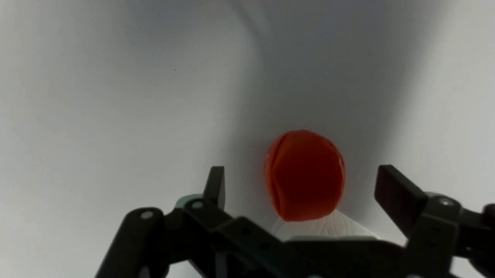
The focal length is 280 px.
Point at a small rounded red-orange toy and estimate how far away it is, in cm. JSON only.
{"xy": [304, 171], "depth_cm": 16.9}
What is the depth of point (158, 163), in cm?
20.4
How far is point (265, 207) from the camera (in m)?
0.21
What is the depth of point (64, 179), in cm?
20.2
